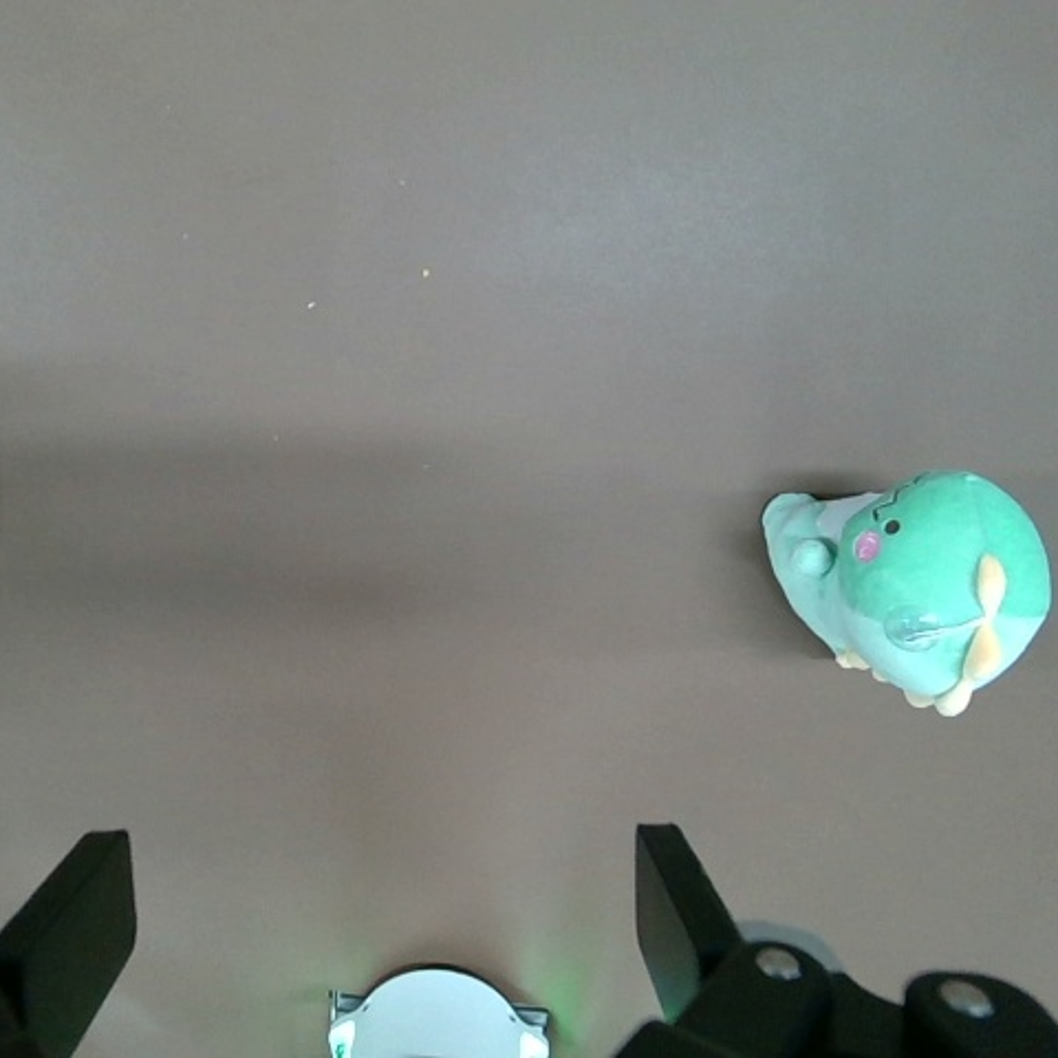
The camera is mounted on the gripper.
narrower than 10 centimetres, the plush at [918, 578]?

No.

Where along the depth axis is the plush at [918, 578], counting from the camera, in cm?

That's 44.3 centimetres.

